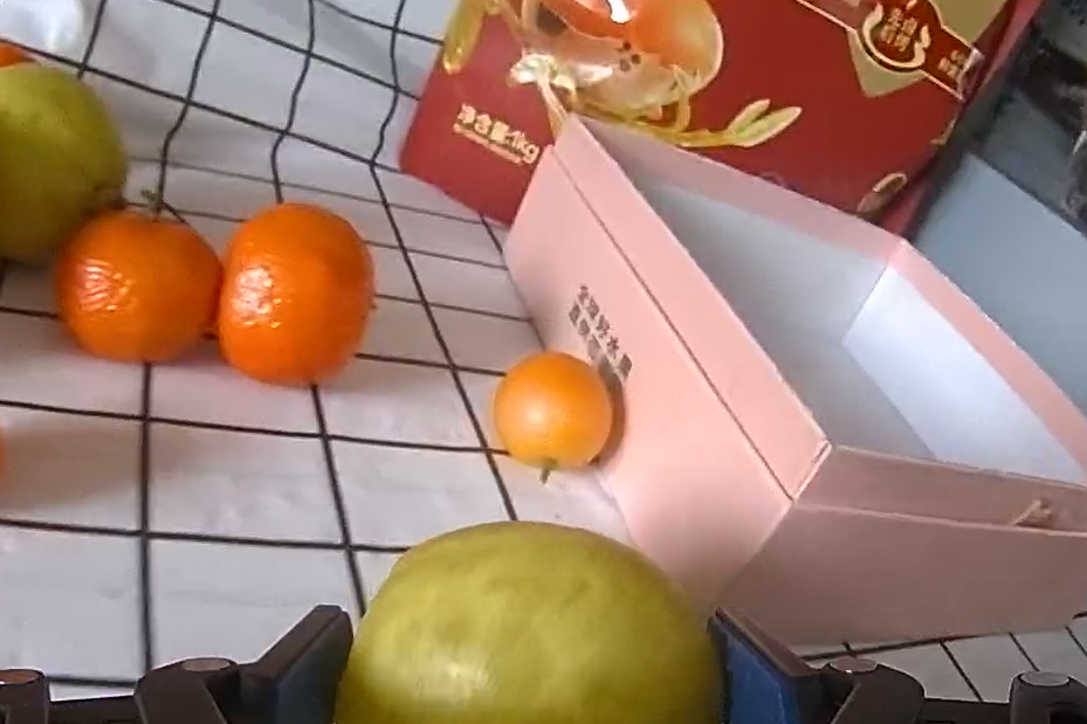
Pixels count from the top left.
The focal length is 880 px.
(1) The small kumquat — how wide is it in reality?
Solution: roughly 3.7 cm
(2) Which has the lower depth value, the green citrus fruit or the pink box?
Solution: The green citrus fruit is closer to the camera.
